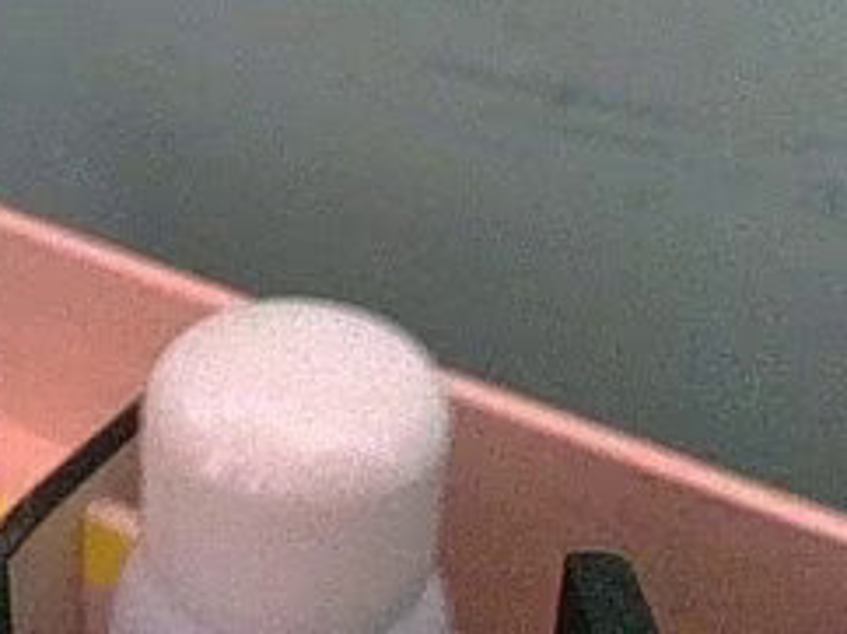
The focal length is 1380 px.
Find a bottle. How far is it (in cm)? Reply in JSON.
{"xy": [274, 513], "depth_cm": 14.6}
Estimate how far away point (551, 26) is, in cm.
30.0
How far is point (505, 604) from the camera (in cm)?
25.9
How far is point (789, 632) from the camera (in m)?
0.23
